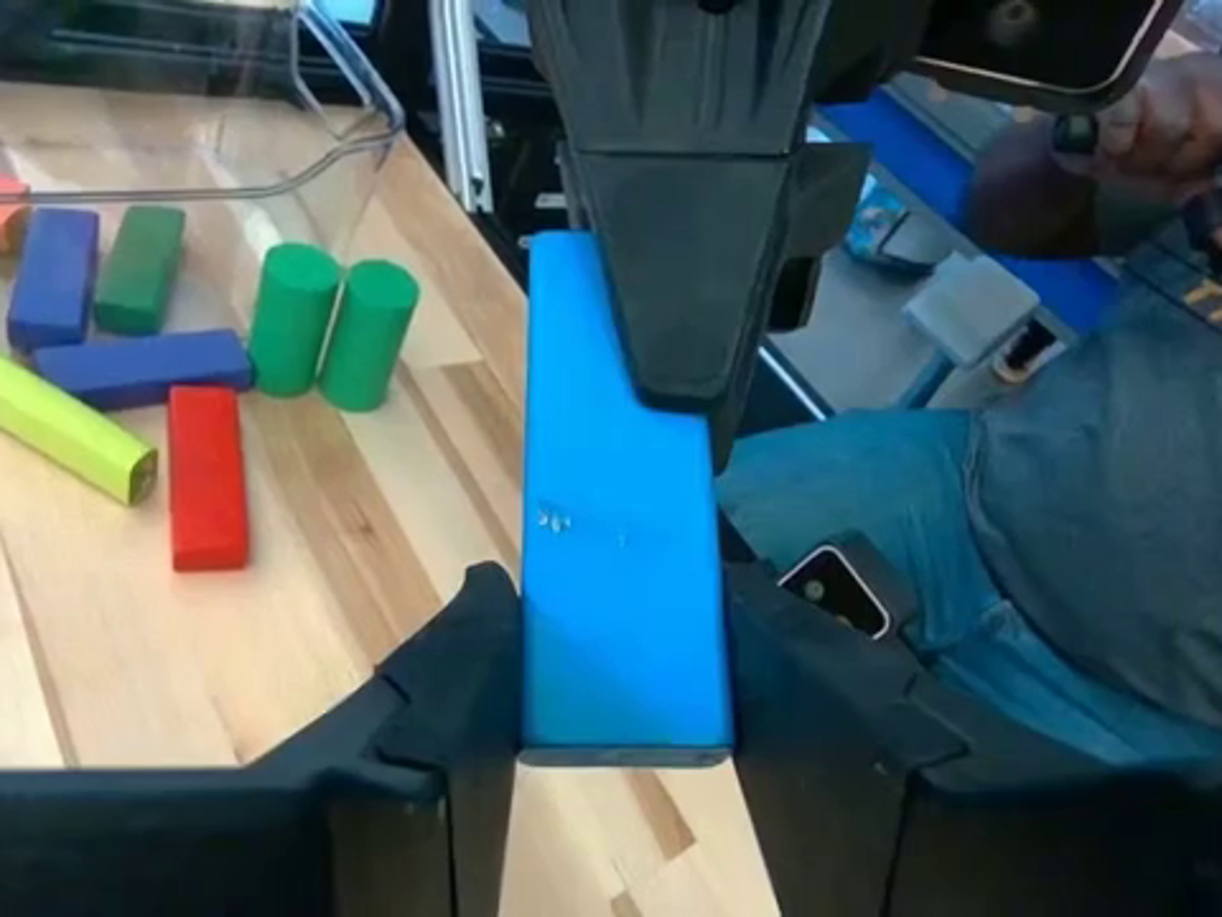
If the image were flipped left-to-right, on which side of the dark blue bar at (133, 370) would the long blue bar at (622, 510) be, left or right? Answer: Left.
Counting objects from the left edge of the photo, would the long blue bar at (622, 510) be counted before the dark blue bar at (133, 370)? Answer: No.
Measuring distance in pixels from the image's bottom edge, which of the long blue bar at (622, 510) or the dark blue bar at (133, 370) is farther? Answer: The dark blue bar.
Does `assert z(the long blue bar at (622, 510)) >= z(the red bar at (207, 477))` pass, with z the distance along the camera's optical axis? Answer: No.
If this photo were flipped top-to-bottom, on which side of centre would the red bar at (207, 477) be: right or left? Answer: Left.
